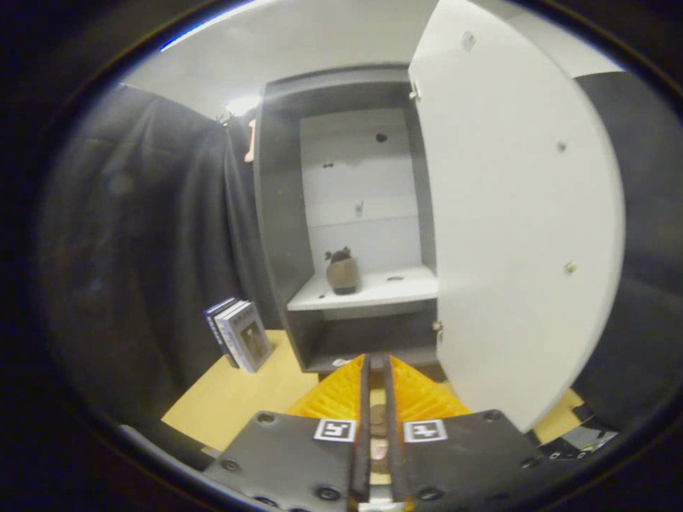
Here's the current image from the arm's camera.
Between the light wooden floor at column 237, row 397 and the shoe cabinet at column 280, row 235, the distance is 0.561m.
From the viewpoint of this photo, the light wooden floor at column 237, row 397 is 0.523m away.
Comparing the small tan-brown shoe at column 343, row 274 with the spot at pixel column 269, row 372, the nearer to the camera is the small tan-brown shoe at column 343, row 274.
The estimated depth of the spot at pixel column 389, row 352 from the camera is 0.532m.
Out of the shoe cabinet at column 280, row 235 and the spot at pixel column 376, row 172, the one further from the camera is the spot at pixel column 376, row 172.
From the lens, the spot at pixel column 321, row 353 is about 0.572m away.
